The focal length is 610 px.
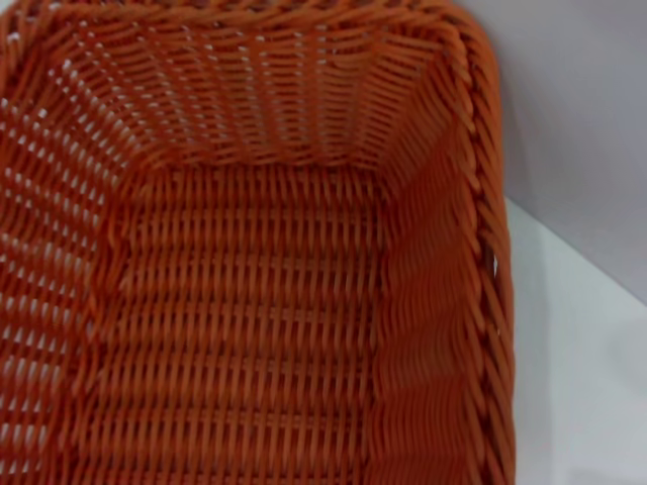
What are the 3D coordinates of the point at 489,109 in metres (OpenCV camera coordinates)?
(0.057, -0.048, 0.221)

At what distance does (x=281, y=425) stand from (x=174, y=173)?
0.145m

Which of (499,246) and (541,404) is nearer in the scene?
(499,246)

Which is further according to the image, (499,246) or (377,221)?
(377,221)

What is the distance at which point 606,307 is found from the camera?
290 millimetres

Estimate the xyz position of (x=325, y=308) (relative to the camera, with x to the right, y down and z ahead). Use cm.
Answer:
(-0.3, 3.2, 30.0)

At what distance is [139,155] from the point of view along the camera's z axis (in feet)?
1.046

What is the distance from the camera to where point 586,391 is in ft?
0.905

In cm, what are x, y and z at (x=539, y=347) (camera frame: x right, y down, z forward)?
(9.7, 4.8, 28.5)

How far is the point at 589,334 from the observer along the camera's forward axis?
28.5 centimetres

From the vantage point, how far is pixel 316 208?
317 millimetres

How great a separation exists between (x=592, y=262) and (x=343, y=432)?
144 millimetres

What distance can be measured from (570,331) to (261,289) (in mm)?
148

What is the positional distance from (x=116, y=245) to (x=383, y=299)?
0.137 metres

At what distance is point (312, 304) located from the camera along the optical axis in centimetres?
29.8

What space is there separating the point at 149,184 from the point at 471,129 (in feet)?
0.589

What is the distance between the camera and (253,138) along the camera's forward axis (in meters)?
0.310

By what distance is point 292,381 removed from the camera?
284mm

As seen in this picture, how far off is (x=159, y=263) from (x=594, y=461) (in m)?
0.221

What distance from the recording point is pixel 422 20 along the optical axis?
232mm
